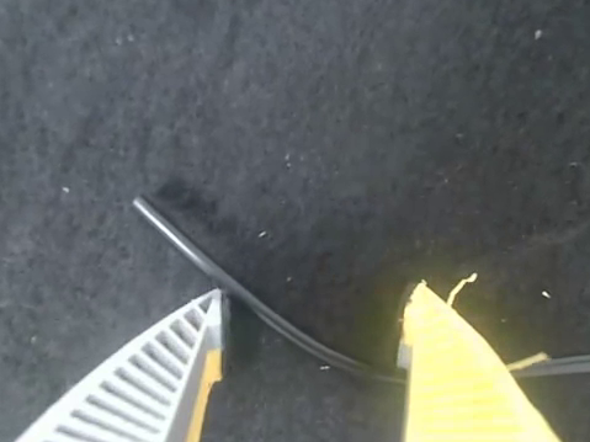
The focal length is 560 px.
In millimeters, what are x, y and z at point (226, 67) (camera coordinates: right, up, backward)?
(-14, 31, -115)

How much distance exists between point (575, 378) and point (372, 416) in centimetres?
4.9

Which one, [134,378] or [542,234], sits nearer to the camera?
[134,378]

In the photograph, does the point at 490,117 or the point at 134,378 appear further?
the point at 490,117

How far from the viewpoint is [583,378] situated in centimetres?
13.6

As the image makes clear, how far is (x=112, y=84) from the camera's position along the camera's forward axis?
0.114 m

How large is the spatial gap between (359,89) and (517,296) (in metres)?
0.060

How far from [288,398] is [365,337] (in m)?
0.023

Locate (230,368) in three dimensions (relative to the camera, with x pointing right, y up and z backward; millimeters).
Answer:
(-15, -34, -128)

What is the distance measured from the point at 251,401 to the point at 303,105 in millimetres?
69

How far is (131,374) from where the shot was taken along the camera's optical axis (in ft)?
0.312

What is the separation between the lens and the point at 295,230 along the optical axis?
0.403ft

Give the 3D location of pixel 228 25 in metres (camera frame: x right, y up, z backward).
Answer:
(-0.013, 0.039, -0.113)

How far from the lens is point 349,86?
0.386 ft

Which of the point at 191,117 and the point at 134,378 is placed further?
the point at 191,117

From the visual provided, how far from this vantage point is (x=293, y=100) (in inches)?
4.62

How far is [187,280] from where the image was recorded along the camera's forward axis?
0.404 ft

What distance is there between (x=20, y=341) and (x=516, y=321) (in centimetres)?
11.3

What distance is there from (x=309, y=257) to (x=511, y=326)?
5.1cm

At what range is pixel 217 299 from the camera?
11.4cm

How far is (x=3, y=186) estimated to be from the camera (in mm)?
116
